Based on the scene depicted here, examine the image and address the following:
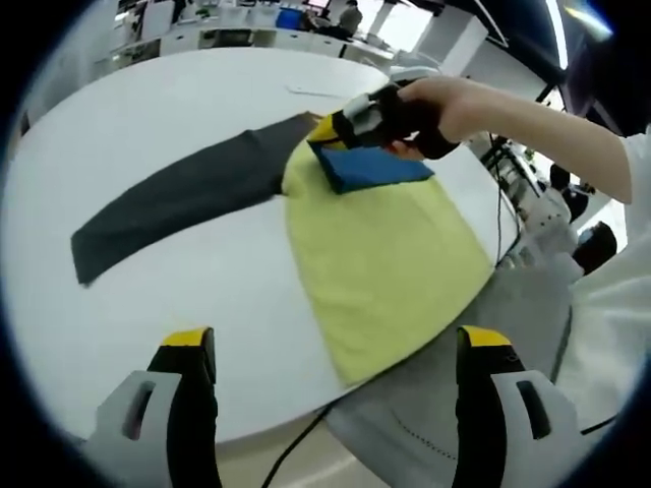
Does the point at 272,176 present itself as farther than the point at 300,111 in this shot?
No

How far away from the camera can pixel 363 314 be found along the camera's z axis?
220mm

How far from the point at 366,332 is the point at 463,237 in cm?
28.3

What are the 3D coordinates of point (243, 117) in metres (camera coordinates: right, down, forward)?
(-0.168, -0.224, 0.326)

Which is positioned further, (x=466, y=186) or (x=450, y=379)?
(x=466, y=186)

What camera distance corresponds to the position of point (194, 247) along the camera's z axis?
7.52 inches

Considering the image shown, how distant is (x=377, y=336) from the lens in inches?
8.35

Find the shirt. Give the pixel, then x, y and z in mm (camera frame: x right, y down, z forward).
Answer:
(387,254), at (68, 20, 274)

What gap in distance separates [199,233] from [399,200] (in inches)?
11.60

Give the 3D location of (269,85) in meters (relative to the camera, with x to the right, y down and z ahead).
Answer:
(-0.166, -0.388, 0.427)

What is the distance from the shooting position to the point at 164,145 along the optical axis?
235 mm

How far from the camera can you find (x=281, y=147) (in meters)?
0.308

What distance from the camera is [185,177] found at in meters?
0.224

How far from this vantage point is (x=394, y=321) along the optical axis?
22.8cm

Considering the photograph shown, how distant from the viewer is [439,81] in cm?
15.1

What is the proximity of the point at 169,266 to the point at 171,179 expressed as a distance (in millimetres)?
124

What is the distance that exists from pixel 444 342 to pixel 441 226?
0.662 ft

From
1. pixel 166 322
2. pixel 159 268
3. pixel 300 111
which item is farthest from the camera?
pixel 300 111
